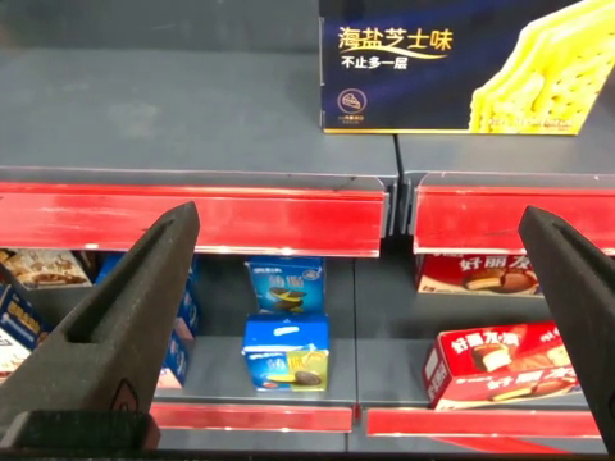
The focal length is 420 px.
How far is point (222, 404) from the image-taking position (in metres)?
0.536

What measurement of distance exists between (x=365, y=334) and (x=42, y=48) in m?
0.480

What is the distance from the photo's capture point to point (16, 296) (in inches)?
19.57

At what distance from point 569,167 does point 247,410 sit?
46.7 cm

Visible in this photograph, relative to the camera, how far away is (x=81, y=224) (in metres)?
0.253

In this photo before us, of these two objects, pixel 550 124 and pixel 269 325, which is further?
pixel 269 325

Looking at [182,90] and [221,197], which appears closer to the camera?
[221,197]

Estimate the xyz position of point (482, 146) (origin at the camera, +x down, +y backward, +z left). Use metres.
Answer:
(-0.049, -0.238, -0.102)

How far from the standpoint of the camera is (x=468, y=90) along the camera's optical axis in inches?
8.85

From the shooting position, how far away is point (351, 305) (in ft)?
2.020

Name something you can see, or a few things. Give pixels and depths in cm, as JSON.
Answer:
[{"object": "dark box", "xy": [475, 64], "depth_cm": 21.3}]

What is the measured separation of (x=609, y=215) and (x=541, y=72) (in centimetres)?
8.8

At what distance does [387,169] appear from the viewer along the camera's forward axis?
23.2cm

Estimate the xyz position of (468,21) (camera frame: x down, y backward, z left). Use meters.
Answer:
(-0.102, -0.198, -0.078)

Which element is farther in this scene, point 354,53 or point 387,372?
point 387,372

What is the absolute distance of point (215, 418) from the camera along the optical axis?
552 mm

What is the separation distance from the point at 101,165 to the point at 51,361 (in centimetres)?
19.8

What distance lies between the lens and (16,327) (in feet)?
1.621
